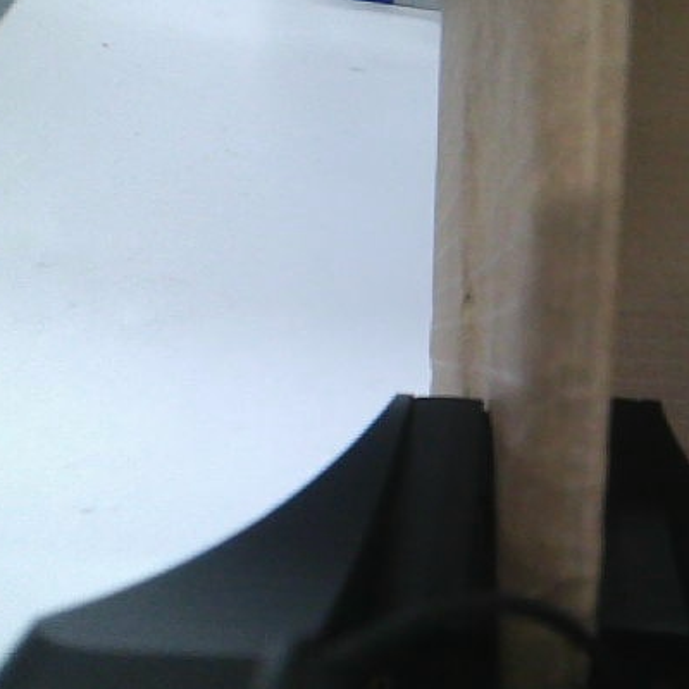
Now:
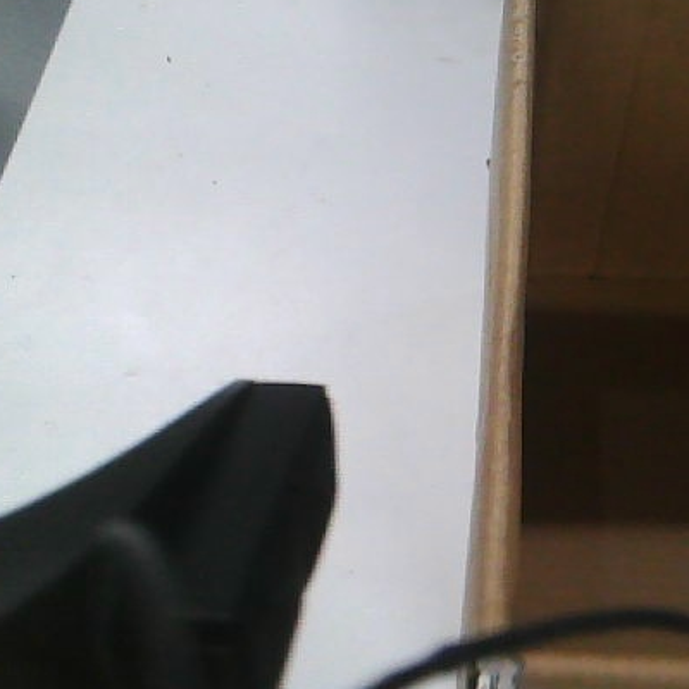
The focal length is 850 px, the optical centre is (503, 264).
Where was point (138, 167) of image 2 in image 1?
[40, 210]
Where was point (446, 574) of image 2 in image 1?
hidden
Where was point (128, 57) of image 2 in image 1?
[43, 124]
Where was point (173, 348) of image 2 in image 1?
[52, 359]
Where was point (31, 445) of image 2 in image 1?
out of view
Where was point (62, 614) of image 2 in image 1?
on the gripper
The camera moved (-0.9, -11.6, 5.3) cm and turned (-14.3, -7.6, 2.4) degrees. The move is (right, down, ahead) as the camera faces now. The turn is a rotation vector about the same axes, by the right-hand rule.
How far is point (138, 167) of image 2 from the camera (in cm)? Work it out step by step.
In image 1: (40, 210)
Lens distortion: small
Corrected for the turn = (40, 210) rotated by (14.3, 7.6, -2.4) degrees = (155, 16)
Shift in y = 16 - 167 = -151 px
Pixels from centre = 16 - 264 = -248 px
Depth = (focal length * move down - pixels from centre * move ahead) / shift = (850 * (-11.6) - (-248) * 5.3) / (-151) = (-9860 - (-1314.4)) / (-151) = -8545.6 / (-151) = 56.6 cm
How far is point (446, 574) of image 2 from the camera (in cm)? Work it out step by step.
In image 1: hidden, so can't triangulate
Depth by eye: about 43.1 cm
